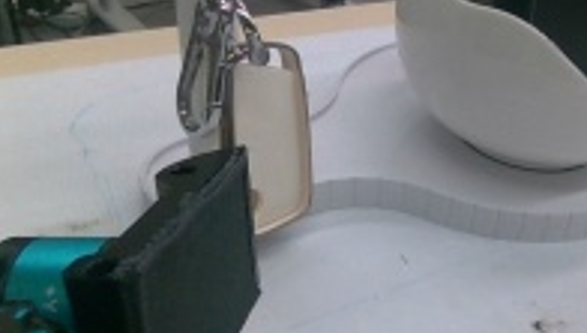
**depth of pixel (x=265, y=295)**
Pixel (x=265, y=295) has a depth from the camera of 23.6 cm.

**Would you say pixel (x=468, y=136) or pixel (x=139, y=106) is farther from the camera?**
Of pixel (x=468, y=136) and pixel (x=139, y=106), the more remote from the camera is pixel (x=139, y=106).

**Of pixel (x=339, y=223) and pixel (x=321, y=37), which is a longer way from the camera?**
Comparing pixel (x=339, y=223) with pixel (x=321, y=37), the object at greater depth is pixel (x=321, y=37).

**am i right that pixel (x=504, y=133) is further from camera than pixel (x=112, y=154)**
No.

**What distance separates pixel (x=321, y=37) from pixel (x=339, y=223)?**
The 3D distance between pixel (x=321, y=37) and pixel (x=339, y=223) comes to 17.5 cm.

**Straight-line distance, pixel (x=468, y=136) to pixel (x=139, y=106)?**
Pixel (x=468, y=136) and pixel (x=139, y=106) sit about 16.2 cm from each other.

